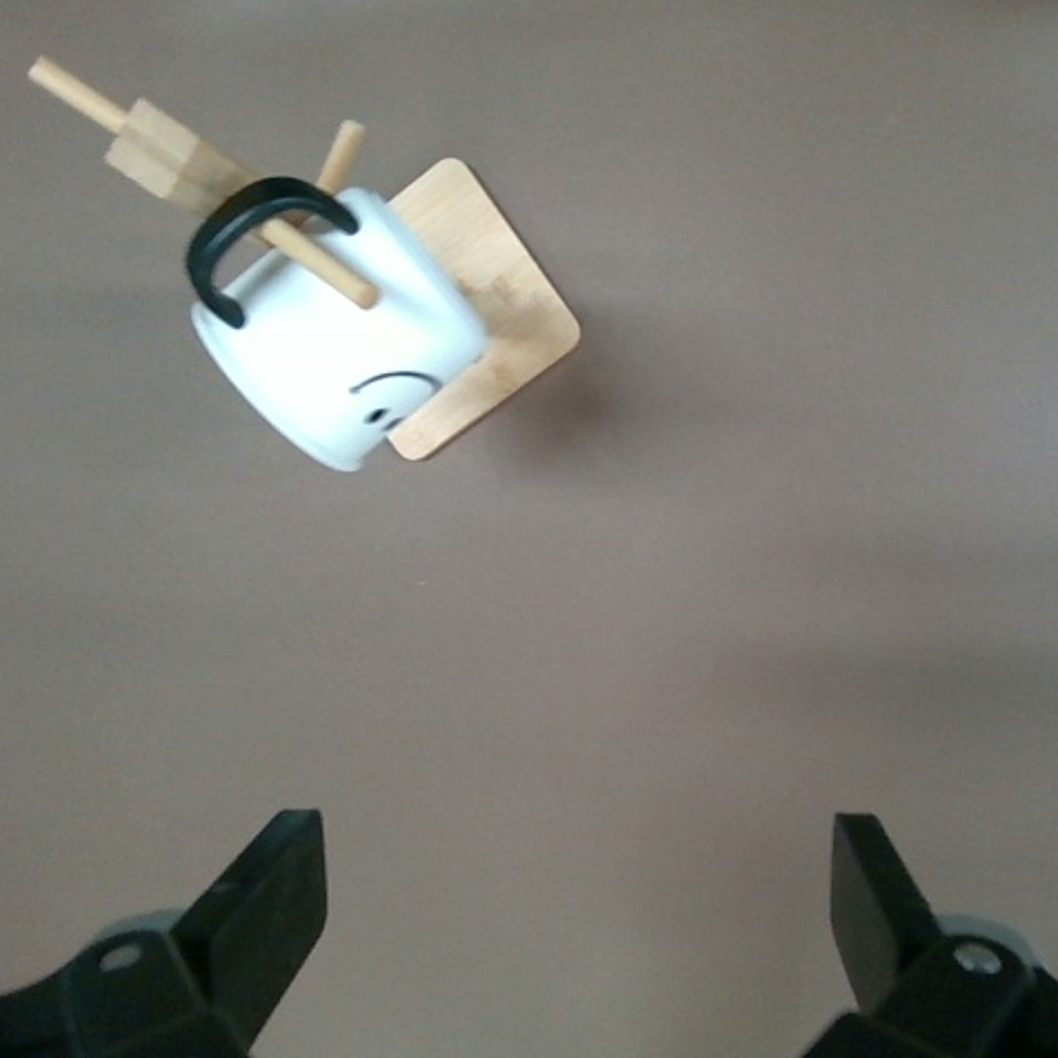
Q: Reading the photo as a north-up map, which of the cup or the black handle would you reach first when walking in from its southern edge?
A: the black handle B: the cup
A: B
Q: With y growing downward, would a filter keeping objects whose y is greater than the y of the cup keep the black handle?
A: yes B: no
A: B
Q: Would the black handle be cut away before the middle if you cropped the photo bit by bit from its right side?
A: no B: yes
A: A
